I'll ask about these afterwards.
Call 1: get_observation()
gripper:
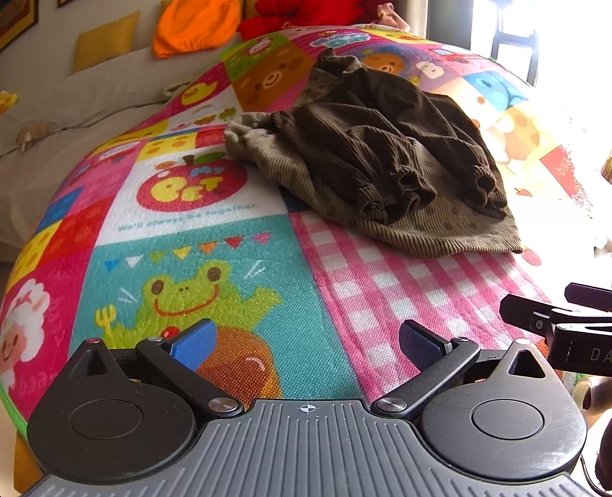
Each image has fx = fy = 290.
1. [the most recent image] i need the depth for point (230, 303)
183 millimeters
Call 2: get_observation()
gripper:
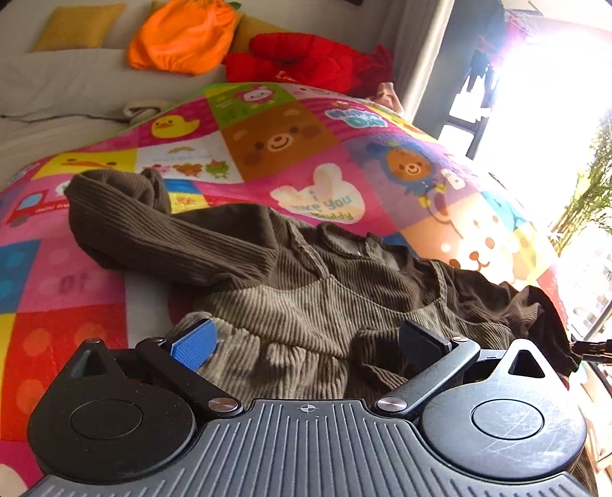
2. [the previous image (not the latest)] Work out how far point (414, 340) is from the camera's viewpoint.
119 millimeters
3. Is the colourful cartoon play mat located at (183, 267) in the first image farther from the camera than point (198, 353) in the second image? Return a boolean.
True
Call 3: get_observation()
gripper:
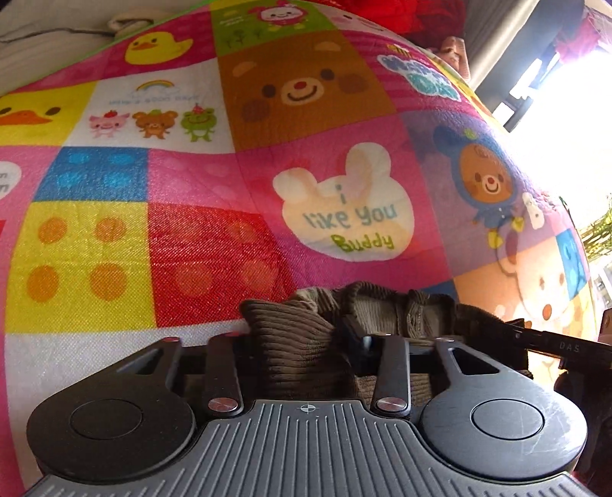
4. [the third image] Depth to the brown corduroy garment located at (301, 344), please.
130 millimeters
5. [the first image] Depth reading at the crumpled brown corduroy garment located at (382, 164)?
237 millimeters
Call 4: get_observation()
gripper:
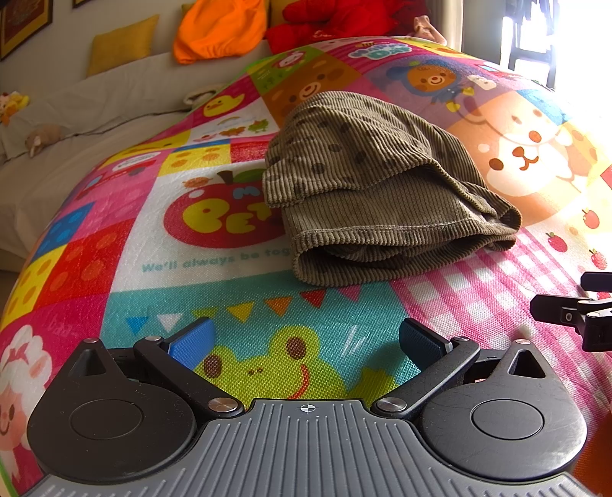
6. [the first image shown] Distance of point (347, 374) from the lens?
149 millimeters
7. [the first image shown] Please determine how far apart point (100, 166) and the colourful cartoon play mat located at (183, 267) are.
343 millimeters
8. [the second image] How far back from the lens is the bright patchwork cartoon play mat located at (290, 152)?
506 millimeters
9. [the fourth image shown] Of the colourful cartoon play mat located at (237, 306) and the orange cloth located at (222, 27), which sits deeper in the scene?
The orange cloth
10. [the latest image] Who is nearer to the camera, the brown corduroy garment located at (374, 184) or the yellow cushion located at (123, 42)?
The brown corduroy garment
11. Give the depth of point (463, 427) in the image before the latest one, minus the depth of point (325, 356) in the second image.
-135 millimeters
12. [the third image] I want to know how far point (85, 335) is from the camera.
109 millimeters
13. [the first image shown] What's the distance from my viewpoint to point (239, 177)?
308 millimeters
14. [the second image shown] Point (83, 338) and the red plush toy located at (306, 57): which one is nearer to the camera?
Point (83, 338)
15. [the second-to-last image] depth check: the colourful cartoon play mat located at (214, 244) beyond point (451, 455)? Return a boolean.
True
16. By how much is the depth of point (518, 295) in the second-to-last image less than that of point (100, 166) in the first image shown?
98 millimeters
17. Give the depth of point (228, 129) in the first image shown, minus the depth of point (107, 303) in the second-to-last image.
207 millimeters
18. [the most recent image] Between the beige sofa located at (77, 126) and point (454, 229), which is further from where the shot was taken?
The beige sofa located at (77, 126)
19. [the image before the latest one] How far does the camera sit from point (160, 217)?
179 millimeters
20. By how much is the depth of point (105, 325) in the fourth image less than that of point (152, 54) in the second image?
521 millimeters
